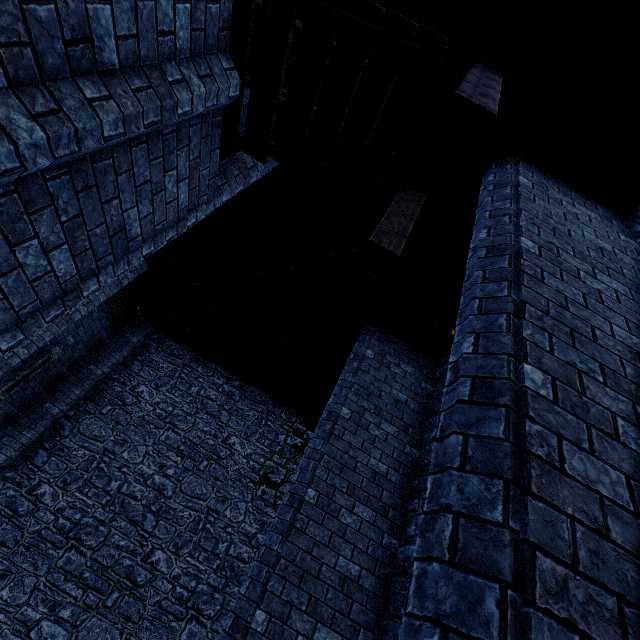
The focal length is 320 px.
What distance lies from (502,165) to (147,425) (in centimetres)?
1127

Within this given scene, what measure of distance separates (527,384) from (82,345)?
469 inches

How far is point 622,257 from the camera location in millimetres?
3305

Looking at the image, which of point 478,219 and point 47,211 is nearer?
point 47,211

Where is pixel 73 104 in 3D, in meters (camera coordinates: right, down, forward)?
(-1.55, -1.36, 2.02)

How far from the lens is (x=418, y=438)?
600cm

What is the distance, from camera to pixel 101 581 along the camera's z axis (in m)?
7.91

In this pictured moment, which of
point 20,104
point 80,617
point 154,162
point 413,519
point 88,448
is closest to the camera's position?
point 20,104

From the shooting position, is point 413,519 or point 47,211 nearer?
point 47,211

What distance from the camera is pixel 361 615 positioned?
4203 millimetres

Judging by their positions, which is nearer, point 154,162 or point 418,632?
point 418,632

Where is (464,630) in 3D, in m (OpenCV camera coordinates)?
(0.48, 1.04, 1.07)

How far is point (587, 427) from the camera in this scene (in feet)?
5.45

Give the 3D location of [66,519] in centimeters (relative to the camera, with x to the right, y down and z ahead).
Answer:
(-660, 520, 834)

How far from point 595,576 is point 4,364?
372 inches

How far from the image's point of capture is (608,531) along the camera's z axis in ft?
4.40

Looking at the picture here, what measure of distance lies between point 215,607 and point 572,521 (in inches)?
407

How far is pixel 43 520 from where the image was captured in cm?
819

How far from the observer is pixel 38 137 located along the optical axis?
1862mm

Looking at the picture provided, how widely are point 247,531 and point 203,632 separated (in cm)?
227

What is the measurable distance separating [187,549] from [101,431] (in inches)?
168

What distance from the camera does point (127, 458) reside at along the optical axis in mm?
9523

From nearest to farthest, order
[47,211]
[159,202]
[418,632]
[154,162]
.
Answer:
[418,632]
[47,211]
[154,162]
[159,202]
